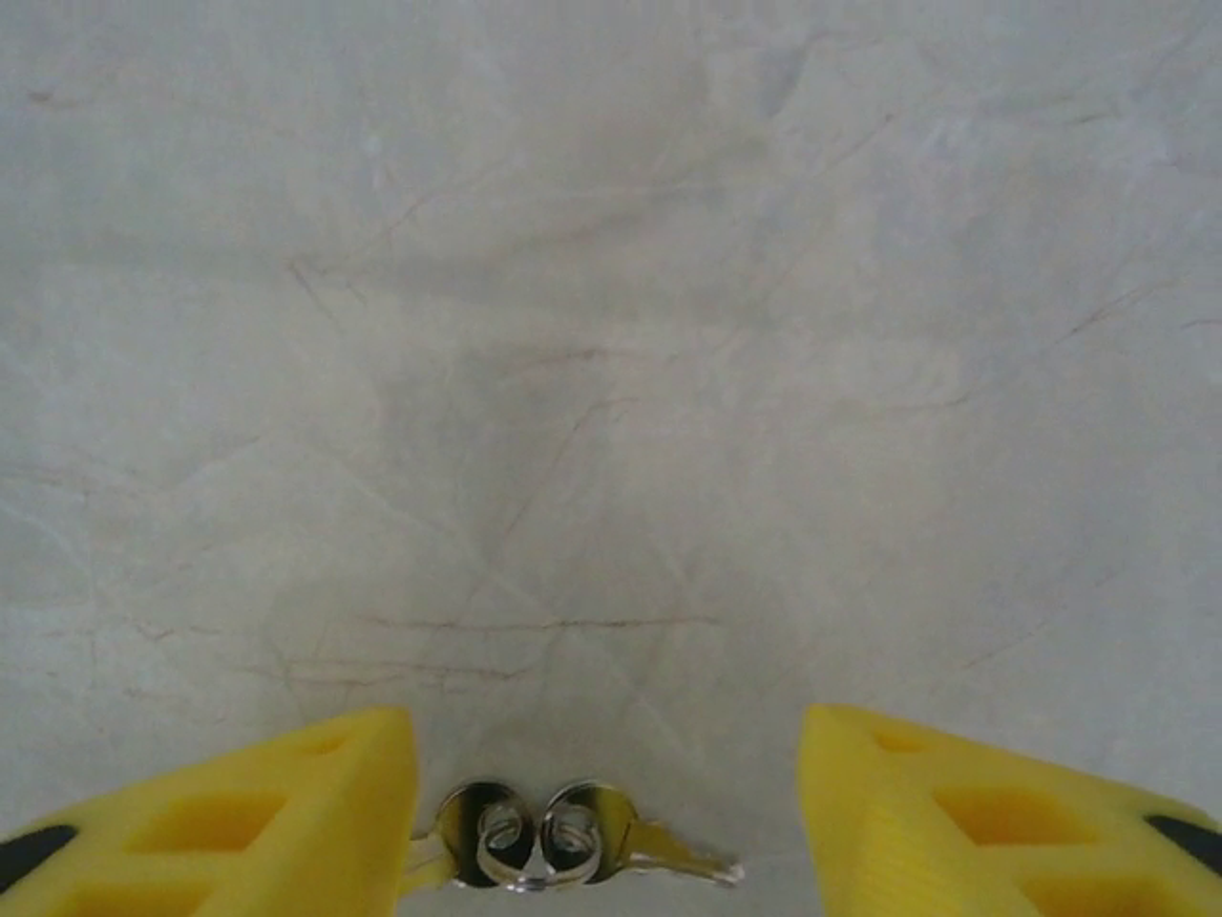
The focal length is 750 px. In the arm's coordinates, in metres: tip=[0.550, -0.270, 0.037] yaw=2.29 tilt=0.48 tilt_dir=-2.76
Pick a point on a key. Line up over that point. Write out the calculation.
Key: pixel (564, 841)
Going straight down, the gripper lands at: (594, 718)
Offset right in the image: about -0.004 m
Offset up in the image: about -0.017 m
Image right, in the arm's axes = (cos(yaw), sin(yaw)) = (cos(2.29), sin(2.29)) = (-0.659, 0.752)
Image up, in the arm's axes = (-sin(yaw), cos(yaw)) = (-0.752, -0.659)
Move = offset right * image right + offset up * image up = -0.004 * (-0.659, 0.752) + (-0.017) * (-0.752, -0.659) = (0.015, 0.008) m
Goal = tip + move = (0.550, -0.270) + (0.015, 0.008) = (0.565, -0.262) m
Length of the move = sqrt(0.015^2 + 0.008^2) = 0.017 m
Lined up before the move (within 0.02 m)? 0.017 < 0.02, so yes
